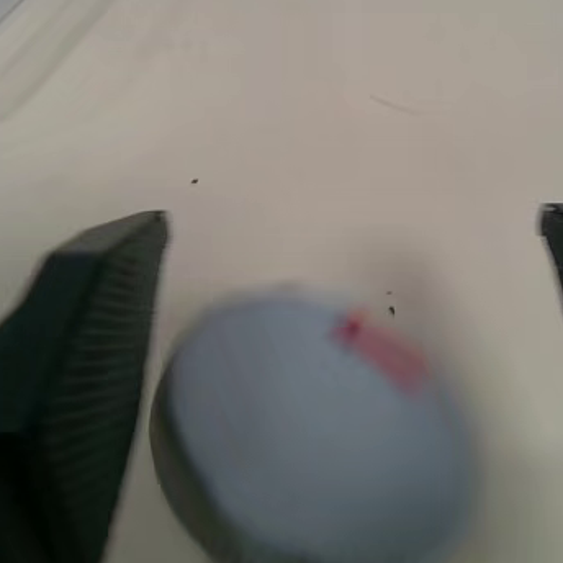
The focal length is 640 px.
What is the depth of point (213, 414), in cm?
8.8
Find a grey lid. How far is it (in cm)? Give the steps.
Pixel: (313, 450)
Edge pixels: (151, 438), (472, 438)
Size in pixels = 472 - 151 = 321 px
Actual size ≈ 4.6 cm
Distance = focal length · actual size / size in pixels = 640 · 4.6 / 321 = 9.2 cm
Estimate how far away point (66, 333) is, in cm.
6.4
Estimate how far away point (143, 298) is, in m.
0.088
